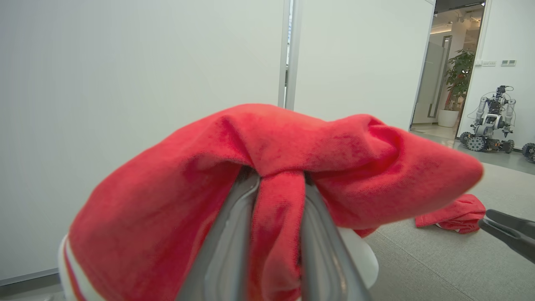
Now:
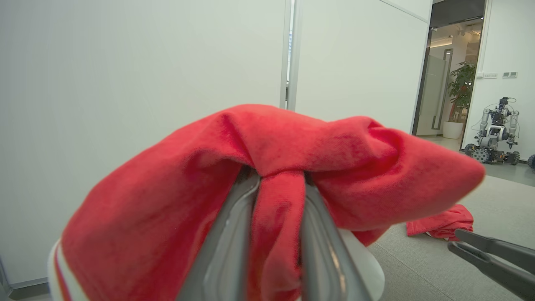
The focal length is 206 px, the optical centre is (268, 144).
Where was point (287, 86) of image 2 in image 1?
[287, 69]
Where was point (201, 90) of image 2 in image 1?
[194, 72]
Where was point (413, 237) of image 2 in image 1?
[422, 229]
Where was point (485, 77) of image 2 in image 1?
[483, 64]
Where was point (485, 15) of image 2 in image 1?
[487, 2]
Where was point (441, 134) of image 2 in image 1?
[436, 123]
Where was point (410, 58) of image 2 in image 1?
[414, 42]
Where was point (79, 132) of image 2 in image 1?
[60, 119]
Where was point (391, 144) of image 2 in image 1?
on the gripper
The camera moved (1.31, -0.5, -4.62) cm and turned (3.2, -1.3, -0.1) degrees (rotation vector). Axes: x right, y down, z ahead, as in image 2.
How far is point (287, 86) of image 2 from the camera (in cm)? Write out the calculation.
In image 1: (287, 69)
Lens distortion: small
With the camera's turn undone = (287, 69) rotated by (-3.2, 1.3, 0.1) degrees = (291, 82)
Parallax in x = 291 - 287 = 4 px, too small to triangulate
Depth ≈ 89.2 cm
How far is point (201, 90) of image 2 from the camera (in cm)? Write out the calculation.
In image 1: (194, 72)
Lens distortion: small
With the camera's turn undone = (194, 72) rotated by (-3.2, 1.3, 0.1) degrees = (201, 85)
Parallax in y = 85 - 90 = -5 px, too small to triangulate
Depth ≈ 73.0 cm
